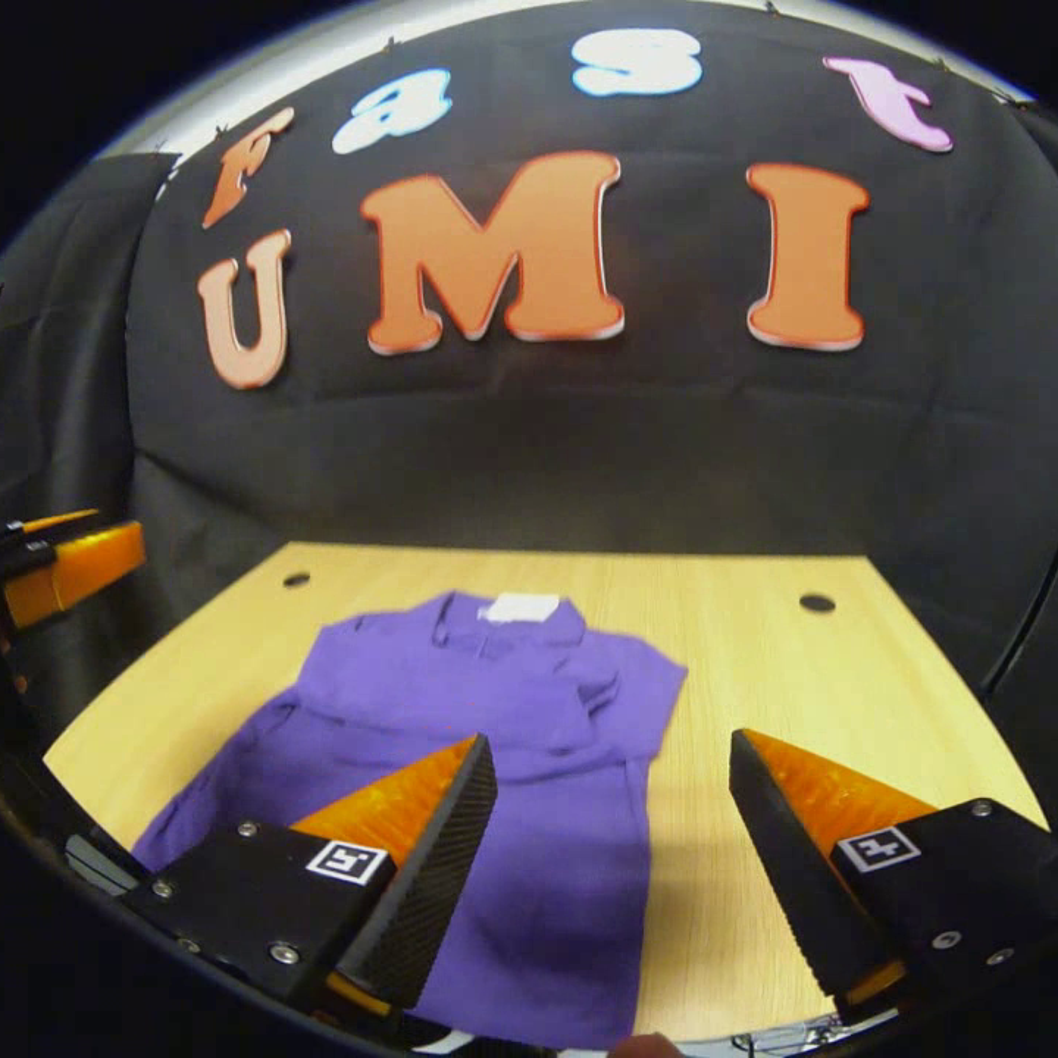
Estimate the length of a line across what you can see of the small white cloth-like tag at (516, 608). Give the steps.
Actual size ≈ 9.8 cm
Opposite edges: (484, 608), (556, 608)
Apparent size = 556 - 484 = 72 px
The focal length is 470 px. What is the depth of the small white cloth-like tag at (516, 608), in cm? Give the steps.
Depth = focal length · actual size / apparent size = 470 · 9.8 / 72 = 64.0 cm
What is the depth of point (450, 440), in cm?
65.4
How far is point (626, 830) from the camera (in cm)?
28.7
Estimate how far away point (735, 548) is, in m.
0.74
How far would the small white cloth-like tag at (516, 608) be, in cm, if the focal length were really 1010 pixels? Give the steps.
Depth = focal length · actual size / apparent size = 1010 · 9.8 / 72 = 137.5 cm
